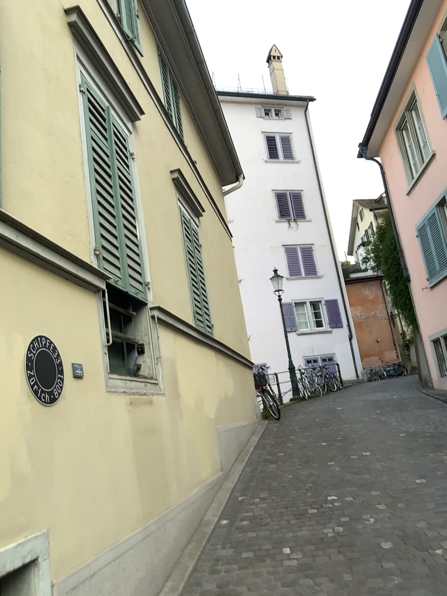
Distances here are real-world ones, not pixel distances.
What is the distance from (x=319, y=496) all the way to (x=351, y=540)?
1.09 metres

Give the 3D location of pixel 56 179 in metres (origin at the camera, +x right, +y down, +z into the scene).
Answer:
(-1.01, -0.70, 3.00)

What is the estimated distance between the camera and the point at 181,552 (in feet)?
12.2

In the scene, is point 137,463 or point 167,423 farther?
point 167,423

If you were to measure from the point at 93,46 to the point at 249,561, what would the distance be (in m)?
4.14

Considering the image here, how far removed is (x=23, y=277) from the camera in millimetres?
2428

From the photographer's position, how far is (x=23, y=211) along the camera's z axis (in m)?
2.53

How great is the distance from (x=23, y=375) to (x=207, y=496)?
3.07m

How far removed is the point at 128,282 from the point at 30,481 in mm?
2105

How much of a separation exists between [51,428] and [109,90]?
3090mm

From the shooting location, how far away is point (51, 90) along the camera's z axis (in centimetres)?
315

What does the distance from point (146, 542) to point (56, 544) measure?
102 cm

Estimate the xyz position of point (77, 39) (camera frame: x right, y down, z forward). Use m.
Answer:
(-1.10, -1.92, 3.72)

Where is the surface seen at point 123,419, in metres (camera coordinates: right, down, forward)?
(-0.66, 0.80, 3.27)

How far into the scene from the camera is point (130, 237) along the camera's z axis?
14.0 feet

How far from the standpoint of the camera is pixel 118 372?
3707 mm

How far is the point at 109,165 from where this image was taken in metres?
4.01

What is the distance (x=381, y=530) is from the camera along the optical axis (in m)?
3.83

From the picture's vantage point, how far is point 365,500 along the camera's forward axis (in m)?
4.51
